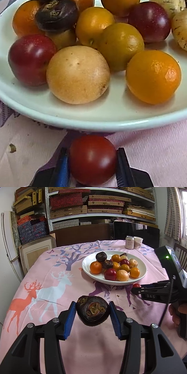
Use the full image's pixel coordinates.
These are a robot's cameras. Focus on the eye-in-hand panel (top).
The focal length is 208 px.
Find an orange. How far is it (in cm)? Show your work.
Position in the image: (153, 77)
Edge pixels: (127, 62), (176, 91)
Apparent size = sqrt((176 - 127)**2 + (91 - 62)**2) = 57 px
Actual size ~ 3.6 cm
Distance = focal length * actual size / apparent size = 208 * 3.6 / 57 = 13.1 cm
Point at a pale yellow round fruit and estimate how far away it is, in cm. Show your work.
Position in the image: (78, 75)
Edge pixels: (47, 83), (108, 66)
Apparent size = sqrt((108 - 47)**2 + (83 - 66)**2) = 63 px
Actual size ~ 4.3 cm
Distance = focal length * actual size / apparent size = 208 * 4.3 / 63 = 14.2 cm
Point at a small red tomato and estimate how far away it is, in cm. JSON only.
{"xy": [93, 160], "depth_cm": 10.9}
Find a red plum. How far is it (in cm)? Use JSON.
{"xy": [32, 60], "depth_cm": 14.3}
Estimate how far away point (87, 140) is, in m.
0.12
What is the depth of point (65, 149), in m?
0.12
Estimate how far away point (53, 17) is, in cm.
15.6
